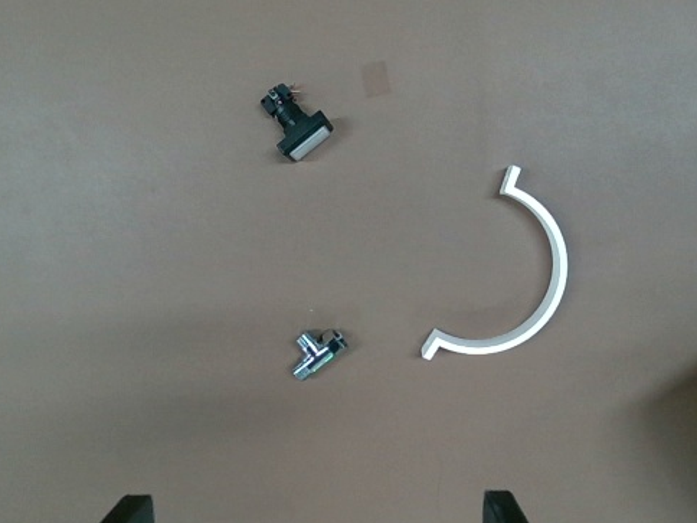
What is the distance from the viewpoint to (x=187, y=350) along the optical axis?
21.86 inches

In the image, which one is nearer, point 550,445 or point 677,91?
point 677,91

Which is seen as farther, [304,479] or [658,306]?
[304,479]

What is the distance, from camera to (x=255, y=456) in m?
0.561

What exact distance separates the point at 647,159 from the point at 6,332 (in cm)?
64.5

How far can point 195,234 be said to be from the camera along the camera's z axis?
1.782 ft

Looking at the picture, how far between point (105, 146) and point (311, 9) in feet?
0.761

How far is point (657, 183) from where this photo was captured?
20.03 inches

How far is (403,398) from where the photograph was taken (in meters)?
0.545

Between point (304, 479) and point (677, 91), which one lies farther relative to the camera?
point (304, 479)

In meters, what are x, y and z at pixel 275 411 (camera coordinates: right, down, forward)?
(-0.073, 0.151, 0.555)

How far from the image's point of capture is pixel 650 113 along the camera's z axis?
0.504 meters

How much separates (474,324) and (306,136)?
0.235 metres

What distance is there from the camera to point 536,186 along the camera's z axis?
51.7 centimetres

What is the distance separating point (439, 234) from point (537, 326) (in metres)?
0.125

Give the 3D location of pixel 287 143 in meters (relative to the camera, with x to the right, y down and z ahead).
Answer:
(-0.054, -0.103, 0.498)

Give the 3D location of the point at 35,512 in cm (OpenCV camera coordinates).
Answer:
(-33.6, 26.9, 58.4)

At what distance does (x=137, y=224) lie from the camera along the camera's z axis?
0.546 metres

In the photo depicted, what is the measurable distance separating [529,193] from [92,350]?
45.5cm

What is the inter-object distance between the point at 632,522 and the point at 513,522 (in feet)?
1.725

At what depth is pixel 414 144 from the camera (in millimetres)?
521
